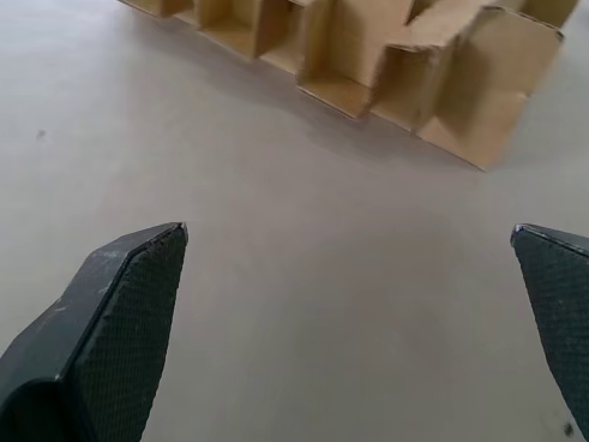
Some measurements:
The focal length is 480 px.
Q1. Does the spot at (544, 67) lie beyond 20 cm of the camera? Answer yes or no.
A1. No.

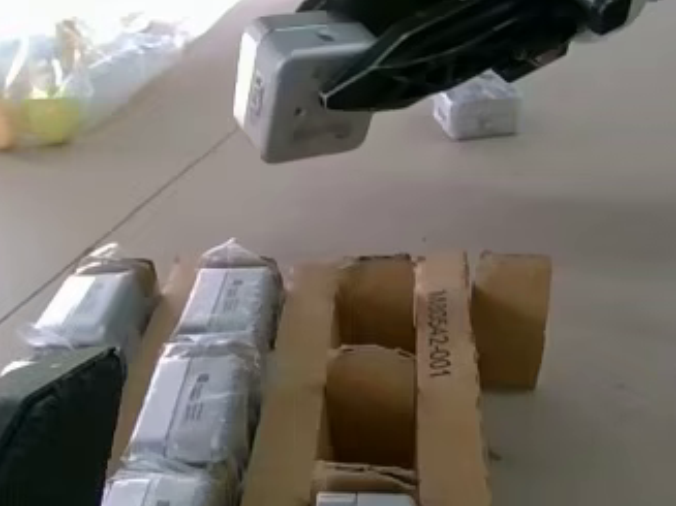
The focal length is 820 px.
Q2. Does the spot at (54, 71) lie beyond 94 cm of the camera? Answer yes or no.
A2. No.

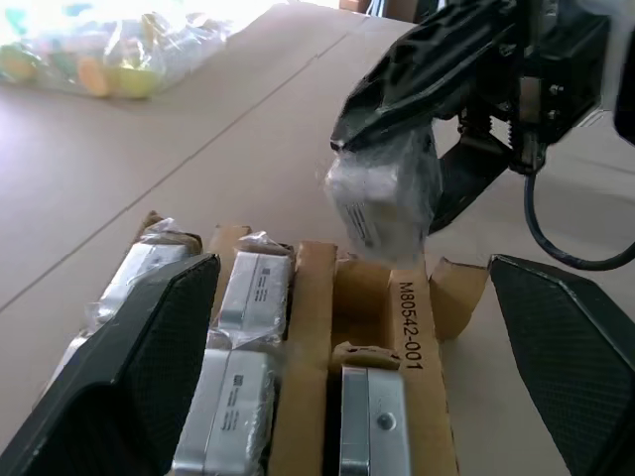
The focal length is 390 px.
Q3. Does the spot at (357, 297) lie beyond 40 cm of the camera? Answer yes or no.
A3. No.

